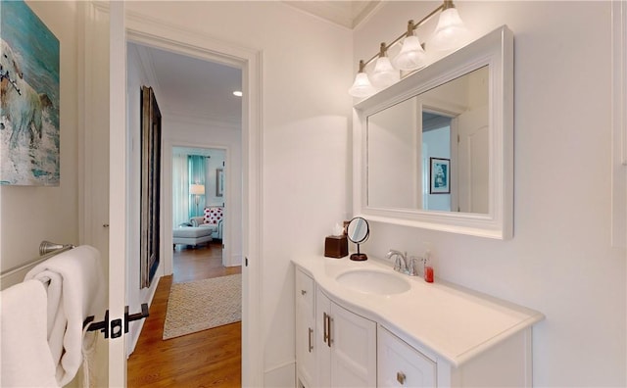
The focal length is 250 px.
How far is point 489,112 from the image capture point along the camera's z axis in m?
1.07

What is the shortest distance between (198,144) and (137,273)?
249 cm

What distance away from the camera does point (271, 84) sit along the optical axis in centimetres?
160

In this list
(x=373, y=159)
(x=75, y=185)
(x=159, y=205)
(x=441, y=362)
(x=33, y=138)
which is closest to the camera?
(x=441, y=362)

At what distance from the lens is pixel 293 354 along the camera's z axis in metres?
1.67

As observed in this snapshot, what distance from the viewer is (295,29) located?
170 centimetres

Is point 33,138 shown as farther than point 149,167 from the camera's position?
No

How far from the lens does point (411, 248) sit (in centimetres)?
144

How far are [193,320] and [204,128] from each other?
2.98 metres

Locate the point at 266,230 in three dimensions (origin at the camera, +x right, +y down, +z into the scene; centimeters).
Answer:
(-29, 23, 160)

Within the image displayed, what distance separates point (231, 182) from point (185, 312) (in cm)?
226

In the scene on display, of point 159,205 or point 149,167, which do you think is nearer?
point 149,167

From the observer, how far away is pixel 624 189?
71 cm

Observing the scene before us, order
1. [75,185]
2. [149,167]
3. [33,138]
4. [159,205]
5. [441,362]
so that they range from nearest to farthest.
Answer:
[441,362]
[33,138]
[75,185]
[149,167]
[159,205]

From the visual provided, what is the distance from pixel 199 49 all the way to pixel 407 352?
175 cm

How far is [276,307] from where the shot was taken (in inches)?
64.3

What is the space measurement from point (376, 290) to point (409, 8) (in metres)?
1.62

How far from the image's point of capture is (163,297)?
3.11 metres

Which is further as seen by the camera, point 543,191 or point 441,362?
point 543,191

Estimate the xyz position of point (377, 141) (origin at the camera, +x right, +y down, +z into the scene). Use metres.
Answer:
(0.43, -0.35, 1.71)

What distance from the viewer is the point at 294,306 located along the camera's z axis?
168cm

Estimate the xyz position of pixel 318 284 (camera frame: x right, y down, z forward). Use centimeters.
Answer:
(3, 46, 127)

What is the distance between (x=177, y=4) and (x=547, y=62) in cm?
173
